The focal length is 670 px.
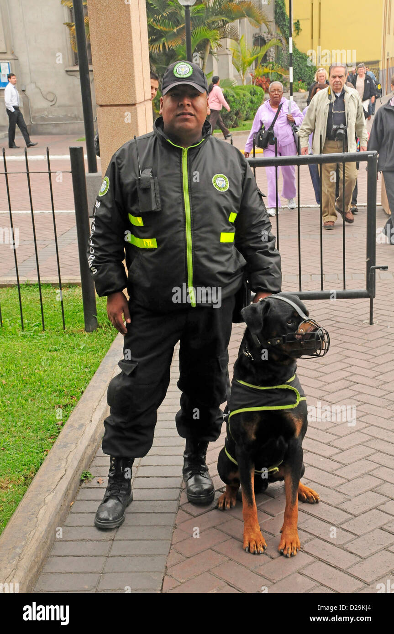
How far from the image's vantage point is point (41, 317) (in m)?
6.27

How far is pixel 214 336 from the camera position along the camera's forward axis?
3320 mm

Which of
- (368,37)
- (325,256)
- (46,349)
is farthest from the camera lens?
(368,37)

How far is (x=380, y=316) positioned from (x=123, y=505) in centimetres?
353

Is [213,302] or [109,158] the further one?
[109,158]

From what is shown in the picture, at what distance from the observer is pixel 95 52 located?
225 inches

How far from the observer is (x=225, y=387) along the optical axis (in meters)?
3.59

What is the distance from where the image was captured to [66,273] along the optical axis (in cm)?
780

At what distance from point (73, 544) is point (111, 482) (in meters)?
0.40

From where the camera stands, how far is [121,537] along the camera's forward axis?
3330 millimetres

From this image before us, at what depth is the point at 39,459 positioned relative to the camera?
3.92 metres

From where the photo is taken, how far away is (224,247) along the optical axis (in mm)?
3227

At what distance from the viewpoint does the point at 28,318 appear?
627 centimetres

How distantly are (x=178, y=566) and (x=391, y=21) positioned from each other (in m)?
46.8

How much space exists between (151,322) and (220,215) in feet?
2.04

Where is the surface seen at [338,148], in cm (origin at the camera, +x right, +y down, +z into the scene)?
(195, -233, 929)

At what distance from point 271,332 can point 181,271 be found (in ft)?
1.80

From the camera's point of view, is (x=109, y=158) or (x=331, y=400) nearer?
(x=331, y=400)

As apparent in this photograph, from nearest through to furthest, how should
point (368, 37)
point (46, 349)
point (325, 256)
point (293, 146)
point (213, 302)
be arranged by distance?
point (213, 302) < point (46, 349) < point (325, 256) < point (293, 146) < point (368, 37)

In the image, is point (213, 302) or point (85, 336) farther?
point (85, 336)

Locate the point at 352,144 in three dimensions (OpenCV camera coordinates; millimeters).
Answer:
(2153, -2384, 9312)

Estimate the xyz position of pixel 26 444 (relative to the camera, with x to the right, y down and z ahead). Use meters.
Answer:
(-1.03, 0.77, 4.07)

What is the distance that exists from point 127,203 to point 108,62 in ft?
10.00
